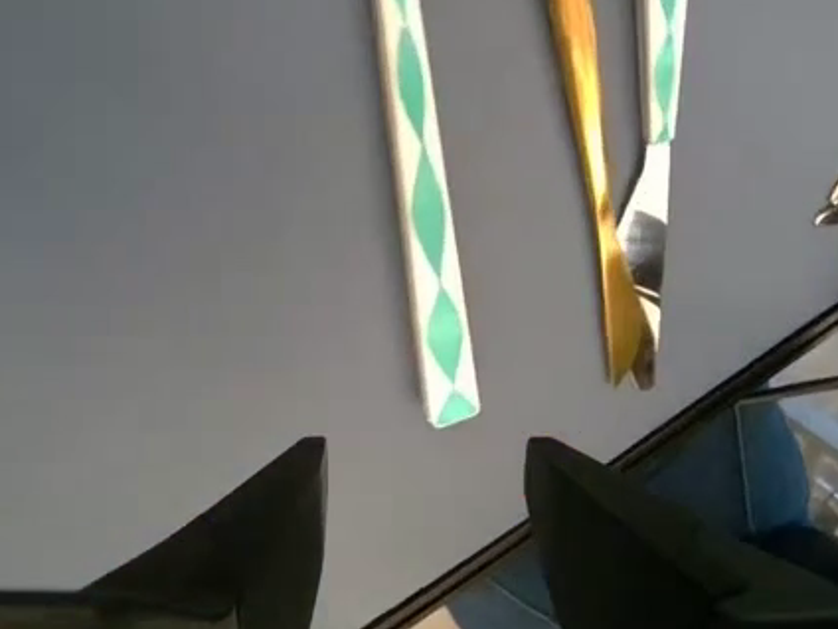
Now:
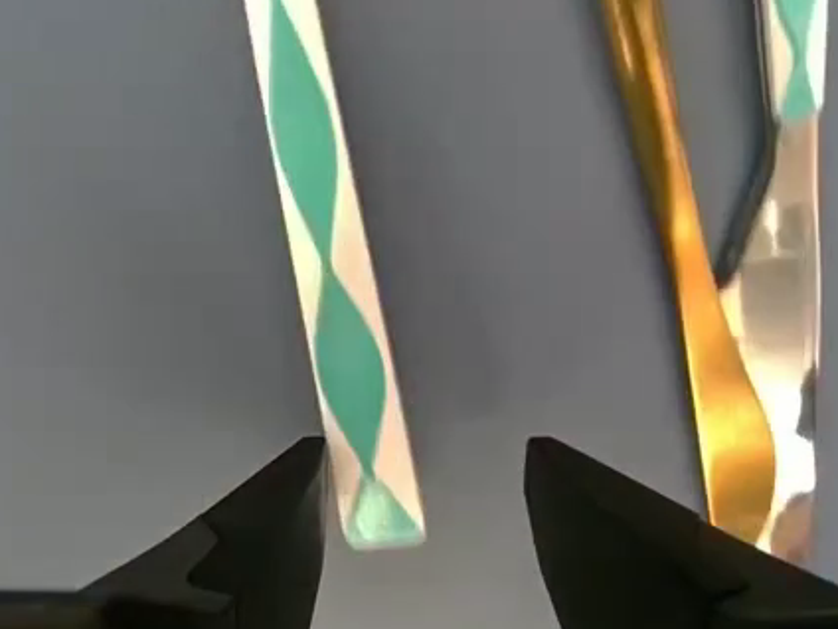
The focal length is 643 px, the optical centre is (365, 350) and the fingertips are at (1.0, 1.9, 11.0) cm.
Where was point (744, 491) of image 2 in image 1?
[628, 360]
